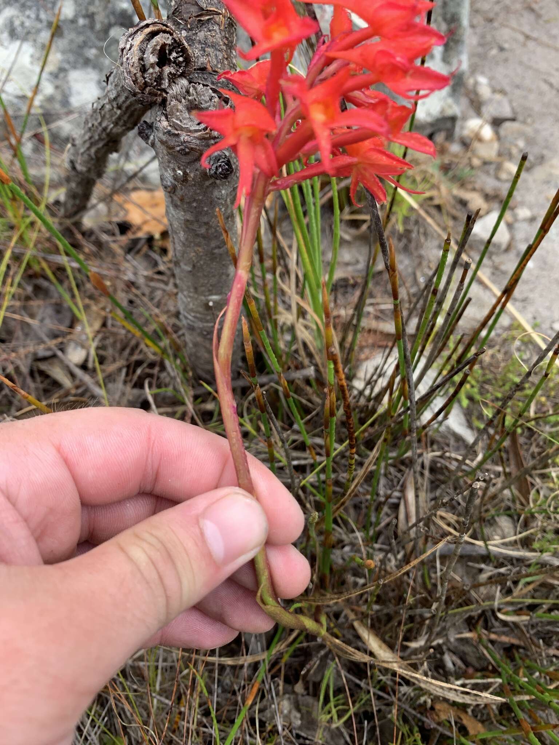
Along its longest axis, the red flower near 356,168 measures 5 cm.
From the reddish stem near 232,327 to the dry brown leaf near 416,677 it is 17 cm.
The camera sees the red flower near 356,168 at a depth of 24 cm.
When the reddish stem and the dry brown leaf near 416,677 are compared by camera distance, the farther is the dry brown leaf.
